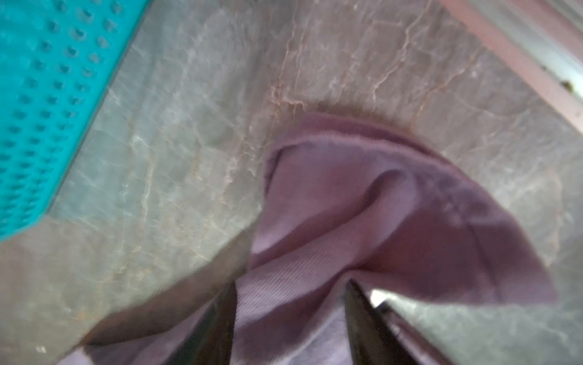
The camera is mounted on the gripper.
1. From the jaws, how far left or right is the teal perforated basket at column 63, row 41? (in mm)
Left 118 mm.
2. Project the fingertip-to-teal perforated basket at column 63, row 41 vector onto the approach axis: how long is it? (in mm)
61 mm.
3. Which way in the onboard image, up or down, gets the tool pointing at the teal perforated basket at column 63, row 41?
Up.
